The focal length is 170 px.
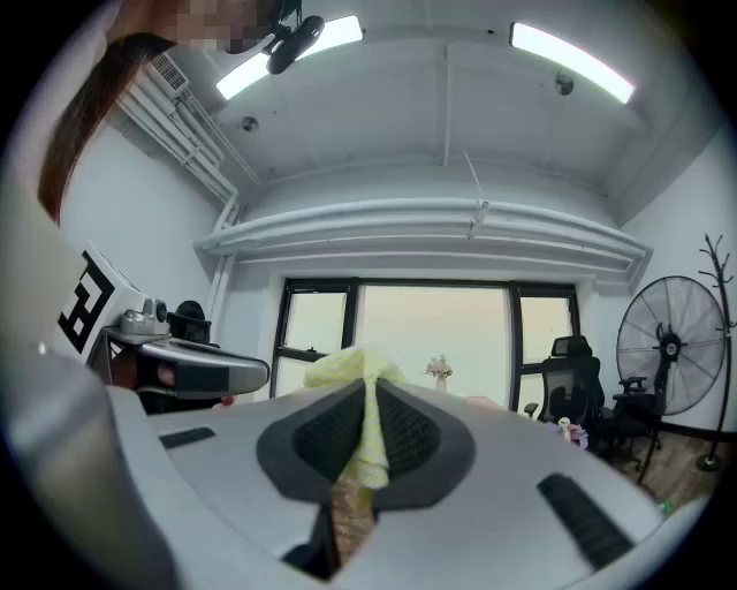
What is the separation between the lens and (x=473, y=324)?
5.308 ft

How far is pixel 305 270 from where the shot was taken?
178.2cm

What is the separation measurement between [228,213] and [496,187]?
338.4cm

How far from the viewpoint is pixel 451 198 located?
1.020m

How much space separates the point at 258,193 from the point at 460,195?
2793 millimetres

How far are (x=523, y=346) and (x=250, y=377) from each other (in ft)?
6.813

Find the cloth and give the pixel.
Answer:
(365,428)

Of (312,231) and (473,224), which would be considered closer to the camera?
(473,224)

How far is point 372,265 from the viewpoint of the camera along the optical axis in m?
1.612

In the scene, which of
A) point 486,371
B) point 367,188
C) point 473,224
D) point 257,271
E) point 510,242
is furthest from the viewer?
point 257,271

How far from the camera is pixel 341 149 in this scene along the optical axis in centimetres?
176.9

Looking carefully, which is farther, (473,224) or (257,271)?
(257,271)

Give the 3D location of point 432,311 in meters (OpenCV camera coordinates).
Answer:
(0.616, 0.174, 1.738)

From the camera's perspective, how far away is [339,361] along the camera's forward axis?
0.422 ft

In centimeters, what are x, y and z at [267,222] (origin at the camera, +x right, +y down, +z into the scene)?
(-92.1, -63.1, 132.1)

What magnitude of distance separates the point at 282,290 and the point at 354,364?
7.266 ft

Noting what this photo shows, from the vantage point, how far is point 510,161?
4.971 feet

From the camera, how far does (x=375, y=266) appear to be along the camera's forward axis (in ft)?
5.250
